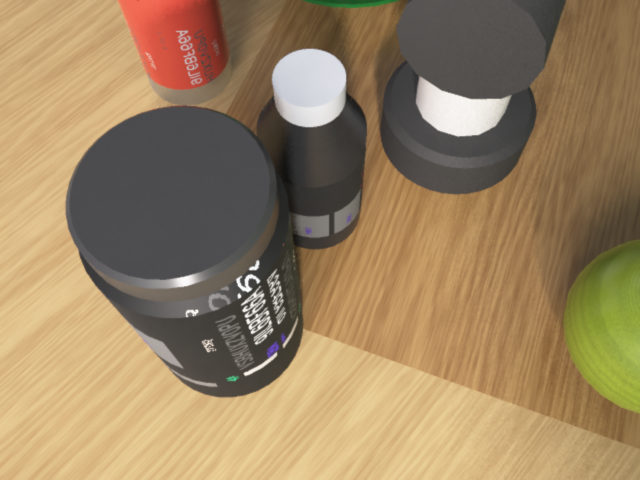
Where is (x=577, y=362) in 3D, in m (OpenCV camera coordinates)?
(0.116, 0.055, 0.291)

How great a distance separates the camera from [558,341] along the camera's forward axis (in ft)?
1.07

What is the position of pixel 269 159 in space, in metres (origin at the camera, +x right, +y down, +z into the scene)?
(-0.016, -0.026, 0.211)

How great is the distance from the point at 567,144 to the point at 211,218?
0.26 m

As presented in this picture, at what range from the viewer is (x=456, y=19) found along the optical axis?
0.26 meters

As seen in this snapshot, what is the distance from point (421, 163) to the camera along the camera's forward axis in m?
0.34

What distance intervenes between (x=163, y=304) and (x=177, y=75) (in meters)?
0.20

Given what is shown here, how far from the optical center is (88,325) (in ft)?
1.10

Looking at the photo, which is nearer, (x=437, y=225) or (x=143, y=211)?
(x=143, y=211)

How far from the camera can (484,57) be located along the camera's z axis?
271mm

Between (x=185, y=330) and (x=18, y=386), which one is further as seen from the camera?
(x=18, y=386)

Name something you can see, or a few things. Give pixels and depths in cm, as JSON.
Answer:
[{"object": "bottle", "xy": [316, 146], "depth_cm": 27.5}]

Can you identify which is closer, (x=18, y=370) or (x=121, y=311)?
(x=121, y=311)

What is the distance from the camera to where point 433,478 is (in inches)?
11.79

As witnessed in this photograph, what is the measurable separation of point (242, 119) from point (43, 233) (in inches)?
5.14

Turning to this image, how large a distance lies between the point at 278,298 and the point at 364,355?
0.10 meters

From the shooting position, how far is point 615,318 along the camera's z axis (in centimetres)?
26.7

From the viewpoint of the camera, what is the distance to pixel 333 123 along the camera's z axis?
272 millimetres
